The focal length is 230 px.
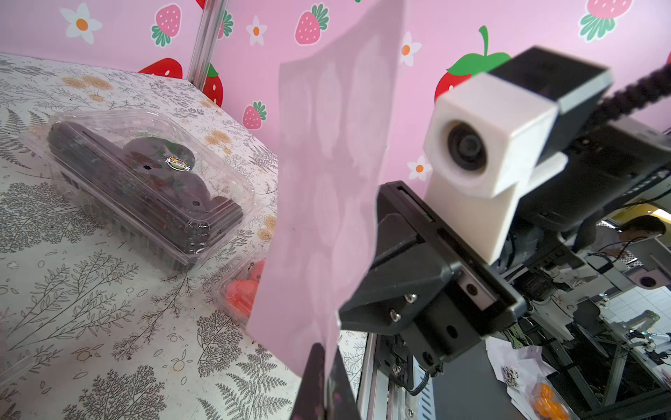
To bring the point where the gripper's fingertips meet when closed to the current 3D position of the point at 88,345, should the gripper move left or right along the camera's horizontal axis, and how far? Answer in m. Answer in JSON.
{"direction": "left", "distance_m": 0.201}

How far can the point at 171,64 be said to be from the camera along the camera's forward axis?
2.052 feet

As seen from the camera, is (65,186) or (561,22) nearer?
(65,186)

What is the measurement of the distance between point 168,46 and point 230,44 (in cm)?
14.9

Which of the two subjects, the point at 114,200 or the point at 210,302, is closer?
the point at 114,200

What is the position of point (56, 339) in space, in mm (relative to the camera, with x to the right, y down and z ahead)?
(-220, 92, 189)

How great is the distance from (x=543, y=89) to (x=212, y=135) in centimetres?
57.6

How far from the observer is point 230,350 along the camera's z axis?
25.4cm

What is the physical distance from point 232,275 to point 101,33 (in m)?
0.55

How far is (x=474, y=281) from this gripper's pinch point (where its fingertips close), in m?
0.08

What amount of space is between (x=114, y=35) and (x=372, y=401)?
787 mm

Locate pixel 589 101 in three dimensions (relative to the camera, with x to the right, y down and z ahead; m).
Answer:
(0.098, -0.041, 0.088)

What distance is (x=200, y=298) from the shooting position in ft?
0.90

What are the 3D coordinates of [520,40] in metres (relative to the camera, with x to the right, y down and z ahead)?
(0.375, -0.322, 0.455)

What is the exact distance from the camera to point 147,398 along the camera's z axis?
195 mm

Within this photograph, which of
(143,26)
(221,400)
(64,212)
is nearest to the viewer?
(221,400)

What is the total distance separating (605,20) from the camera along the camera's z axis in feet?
1.34

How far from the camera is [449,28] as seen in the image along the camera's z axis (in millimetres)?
484

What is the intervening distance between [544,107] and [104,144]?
0.35 meters

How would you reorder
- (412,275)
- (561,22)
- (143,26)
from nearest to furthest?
(412,275) < (561,22) < (143,26)

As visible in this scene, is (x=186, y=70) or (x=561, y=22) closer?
(x=561, y=22)

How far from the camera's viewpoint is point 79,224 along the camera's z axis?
0.845 ft

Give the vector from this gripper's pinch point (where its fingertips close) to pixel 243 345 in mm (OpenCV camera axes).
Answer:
(-95, 84, 169)

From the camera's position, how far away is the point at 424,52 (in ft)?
1.68

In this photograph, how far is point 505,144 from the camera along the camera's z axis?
0.255ft

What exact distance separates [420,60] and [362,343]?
550mm

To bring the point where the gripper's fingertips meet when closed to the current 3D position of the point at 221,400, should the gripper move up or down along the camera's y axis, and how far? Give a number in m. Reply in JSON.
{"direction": "down", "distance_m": 0.110}
